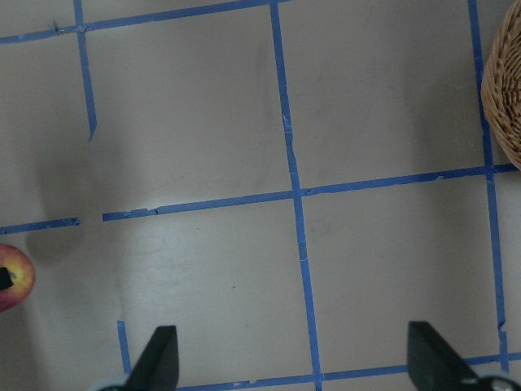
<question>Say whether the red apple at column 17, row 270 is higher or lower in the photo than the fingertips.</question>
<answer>higher</answer>
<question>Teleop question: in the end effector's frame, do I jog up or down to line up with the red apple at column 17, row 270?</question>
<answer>down</answer>
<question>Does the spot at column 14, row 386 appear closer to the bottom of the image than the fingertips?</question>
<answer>yes</answer>
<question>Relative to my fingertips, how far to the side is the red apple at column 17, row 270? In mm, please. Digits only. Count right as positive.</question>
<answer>-287</answer>
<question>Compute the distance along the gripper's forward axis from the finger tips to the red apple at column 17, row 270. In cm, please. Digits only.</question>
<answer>25.7</answer>
